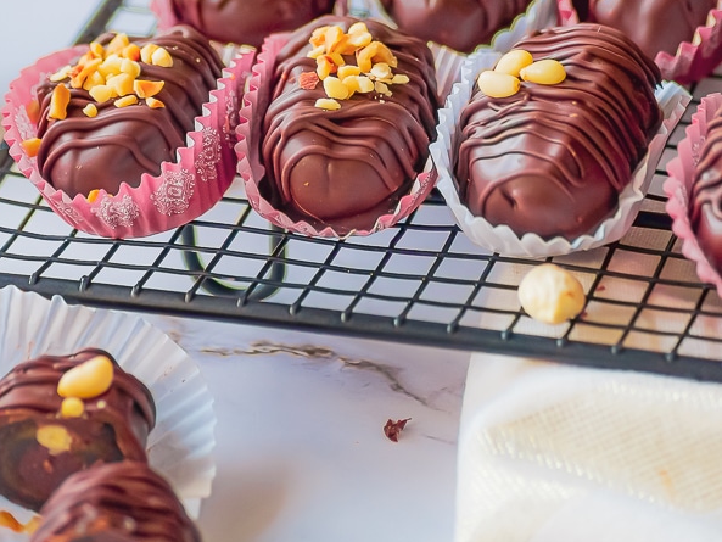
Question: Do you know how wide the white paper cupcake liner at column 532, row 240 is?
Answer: 3.9 cm.

